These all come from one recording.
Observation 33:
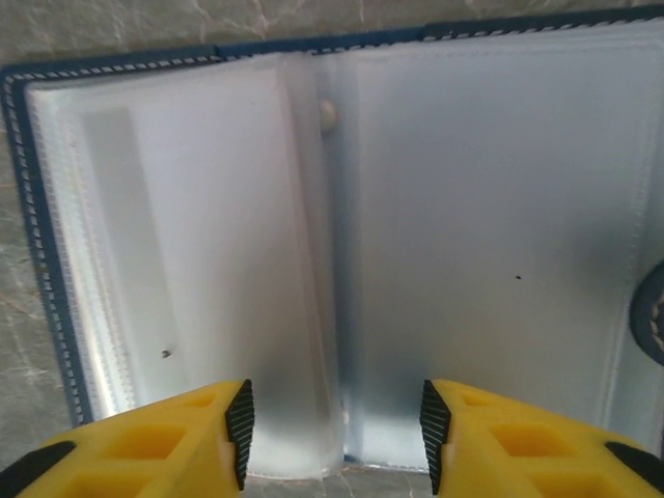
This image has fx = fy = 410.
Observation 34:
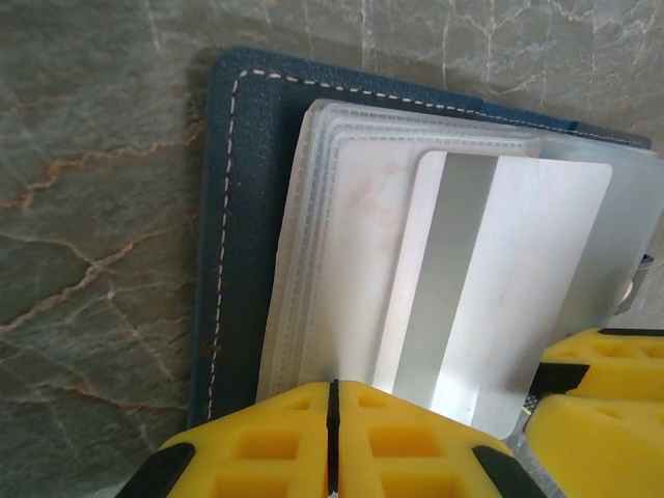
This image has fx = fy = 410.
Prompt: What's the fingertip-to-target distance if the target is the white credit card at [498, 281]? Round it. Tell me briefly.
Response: Close to 2 inches.

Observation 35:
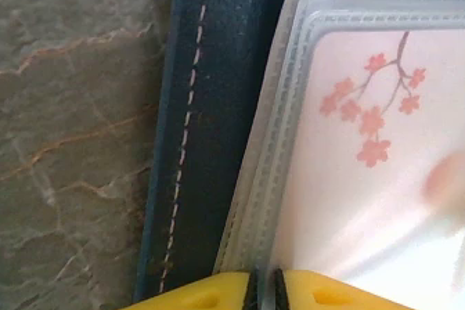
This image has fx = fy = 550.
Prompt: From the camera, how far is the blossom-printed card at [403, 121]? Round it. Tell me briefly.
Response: The depth is 3 inches.

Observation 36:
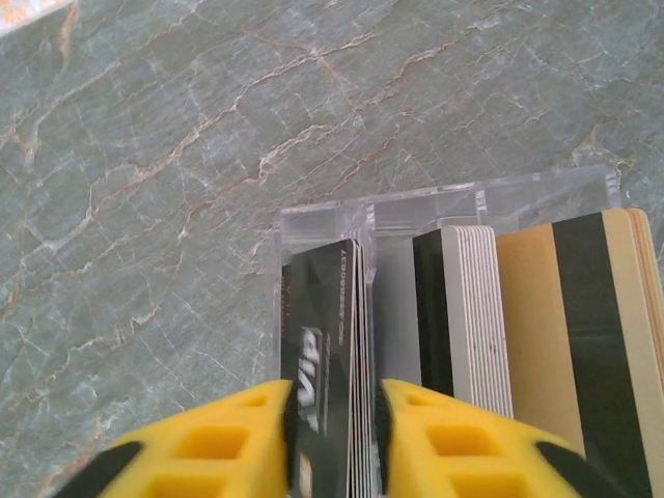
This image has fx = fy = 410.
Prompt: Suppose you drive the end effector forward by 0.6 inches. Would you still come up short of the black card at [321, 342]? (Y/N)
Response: Y

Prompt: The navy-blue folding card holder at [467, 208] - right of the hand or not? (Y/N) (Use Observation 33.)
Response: Y

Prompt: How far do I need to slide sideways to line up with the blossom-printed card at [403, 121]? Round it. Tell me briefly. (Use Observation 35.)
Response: Close to 1 inch right.

